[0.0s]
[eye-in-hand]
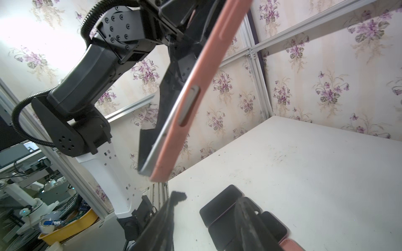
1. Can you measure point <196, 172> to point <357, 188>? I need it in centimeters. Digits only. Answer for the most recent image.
53
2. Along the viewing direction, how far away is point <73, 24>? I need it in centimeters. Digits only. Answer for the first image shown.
55
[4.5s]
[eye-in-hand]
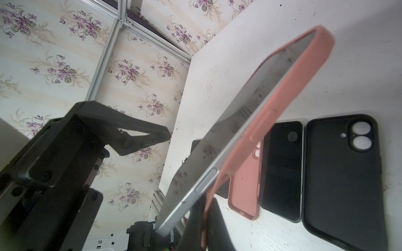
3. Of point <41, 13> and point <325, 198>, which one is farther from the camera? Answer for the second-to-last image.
point <41, 13>
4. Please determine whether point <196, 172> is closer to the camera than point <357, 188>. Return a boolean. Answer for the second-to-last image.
False
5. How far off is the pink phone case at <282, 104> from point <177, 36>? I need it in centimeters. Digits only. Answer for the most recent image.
84
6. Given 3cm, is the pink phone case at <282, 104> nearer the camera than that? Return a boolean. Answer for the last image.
False
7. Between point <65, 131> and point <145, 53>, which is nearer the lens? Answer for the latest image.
point <65, 131>
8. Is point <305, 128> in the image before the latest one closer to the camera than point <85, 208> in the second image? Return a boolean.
False
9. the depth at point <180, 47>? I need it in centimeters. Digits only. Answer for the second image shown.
83
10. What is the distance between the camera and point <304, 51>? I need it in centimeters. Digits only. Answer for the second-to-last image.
60
